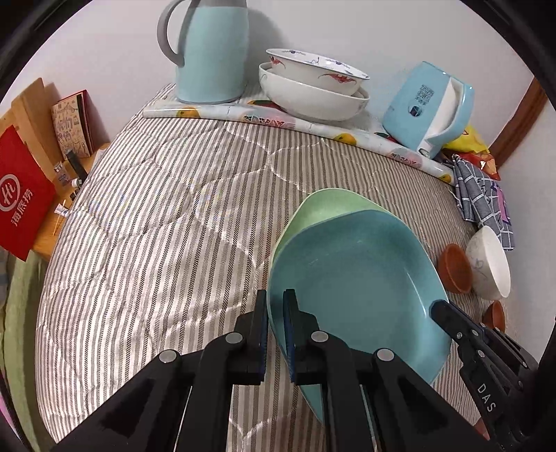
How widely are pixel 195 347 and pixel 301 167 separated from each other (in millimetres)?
234

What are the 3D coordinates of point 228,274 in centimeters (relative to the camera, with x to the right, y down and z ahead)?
(-4.0, 2.9, 18.4)

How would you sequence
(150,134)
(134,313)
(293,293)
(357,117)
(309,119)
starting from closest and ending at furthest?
(293,293)
(134,313)
(150,134)
(309,119)
(357,117)

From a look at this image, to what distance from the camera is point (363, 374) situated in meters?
0.06

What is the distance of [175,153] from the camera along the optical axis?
0.24 m

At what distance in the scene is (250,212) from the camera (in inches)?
8.52

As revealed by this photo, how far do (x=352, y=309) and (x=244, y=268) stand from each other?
0.10m

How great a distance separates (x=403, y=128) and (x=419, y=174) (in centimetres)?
9.7

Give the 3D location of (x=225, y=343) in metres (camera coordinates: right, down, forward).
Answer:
(-0.019, 0.039, 0.074)

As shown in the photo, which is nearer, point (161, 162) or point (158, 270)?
point (158, 270)

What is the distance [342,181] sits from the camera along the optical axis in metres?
0.26

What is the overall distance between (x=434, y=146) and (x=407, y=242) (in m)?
0.32

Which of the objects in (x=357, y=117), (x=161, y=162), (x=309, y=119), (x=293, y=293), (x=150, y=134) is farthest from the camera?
(x=357, y=117)

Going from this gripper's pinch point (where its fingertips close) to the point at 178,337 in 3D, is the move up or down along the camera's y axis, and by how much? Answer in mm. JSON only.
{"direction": "down", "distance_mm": 44}

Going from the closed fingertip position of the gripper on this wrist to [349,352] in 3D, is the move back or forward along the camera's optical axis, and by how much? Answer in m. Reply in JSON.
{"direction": "back", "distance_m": 0.063}

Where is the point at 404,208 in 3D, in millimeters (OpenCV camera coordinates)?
(189, -49, 267)

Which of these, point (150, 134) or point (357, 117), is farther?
point (357, 117)

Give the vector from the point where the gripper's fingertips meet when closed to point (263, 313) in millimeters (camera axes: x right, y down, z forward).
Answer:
(-5, -1, -33)

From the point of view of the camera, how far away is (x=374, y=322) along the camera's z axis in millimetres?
146

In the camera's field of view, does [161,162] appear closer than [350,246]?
No

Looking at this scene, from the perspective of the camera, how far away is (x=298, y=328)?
0.284ft

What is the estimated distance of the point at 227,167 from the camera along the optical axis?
239 millimetres

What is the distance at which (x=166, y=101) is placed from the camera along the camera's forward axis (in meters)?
0.28

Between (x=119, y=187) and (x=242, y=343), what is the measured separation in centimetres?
24.0

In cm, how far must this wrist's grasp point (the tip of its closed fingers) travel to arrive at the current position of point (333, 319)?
4.8

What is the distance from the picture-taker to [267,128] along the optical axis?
28.8 cm

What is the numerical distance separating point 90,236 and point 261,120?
0.895 ft
